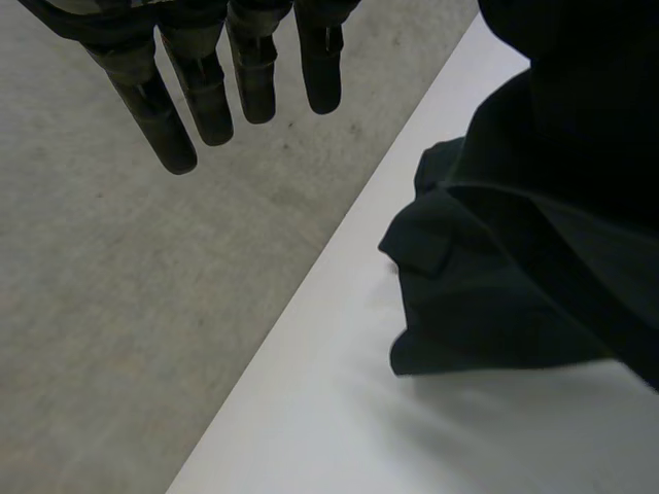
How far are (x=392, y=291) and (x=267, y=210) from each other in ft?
0.948

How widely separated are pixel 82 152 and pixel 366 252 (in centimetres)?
41.1

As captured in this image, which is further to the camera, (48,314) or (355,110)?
(355,110)

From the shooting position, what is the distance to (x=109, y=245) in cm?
55.9

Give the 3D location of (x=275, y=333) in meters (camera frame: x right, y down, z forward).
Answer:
(-0.085, 0.129, 0.624)

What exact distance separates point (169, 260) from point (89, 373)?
0.604 ft

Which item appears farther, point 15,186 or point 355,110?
point 355,110

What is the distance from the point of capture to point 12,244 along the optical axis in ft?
1.684

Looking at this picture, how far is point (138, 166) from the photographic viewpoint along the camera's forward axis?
0.577 metres

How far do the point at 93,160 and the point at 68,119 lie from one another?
2.35 inches

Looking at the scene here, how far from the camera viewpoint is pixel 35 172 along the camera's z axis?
1.721 ft

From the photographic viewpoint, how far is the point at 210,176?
0.619 metres

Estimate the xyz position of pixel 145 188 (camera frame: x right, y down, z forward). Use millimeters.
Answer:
(-266, -89, 580)

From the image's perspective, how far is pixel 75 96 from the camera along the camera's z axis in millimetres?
545

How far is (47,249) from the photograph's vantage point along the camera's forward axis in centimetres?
52.9

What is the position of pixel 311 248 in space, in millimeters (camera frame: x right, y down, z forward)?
(-32, -3, 684)

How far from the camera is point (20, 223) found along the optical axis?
51.7cm

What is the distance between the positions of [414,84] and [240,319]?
1.793 ft

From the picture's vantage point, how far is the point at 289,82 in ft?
2.215

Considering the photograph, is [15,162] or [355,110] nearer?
[15,162]

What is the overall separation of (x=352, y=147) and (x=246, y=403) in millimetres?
456
